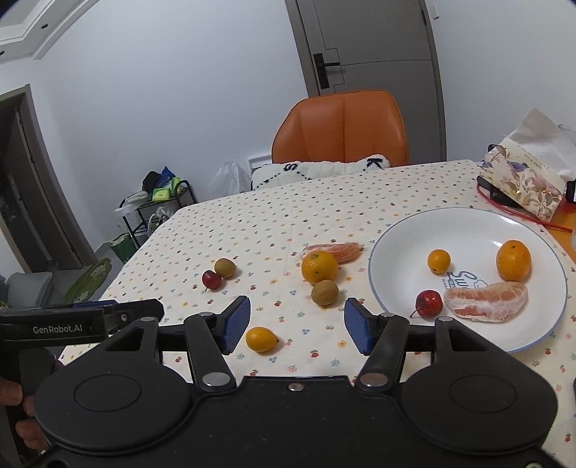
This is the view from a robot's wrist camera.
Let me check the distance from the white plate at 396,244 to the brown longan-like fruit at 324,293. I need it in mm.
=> They're about 95 millimeters apart.
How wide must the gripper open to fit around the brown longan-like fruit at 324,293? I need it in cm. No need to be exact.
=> My estimate is 3 centimeters.
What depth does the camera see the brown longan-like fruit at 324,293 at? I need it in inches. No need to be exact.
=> Around 10 inches.
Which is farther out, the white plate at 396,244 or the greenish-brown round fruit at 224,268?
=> The farther one is the greenish-brown round fruit.
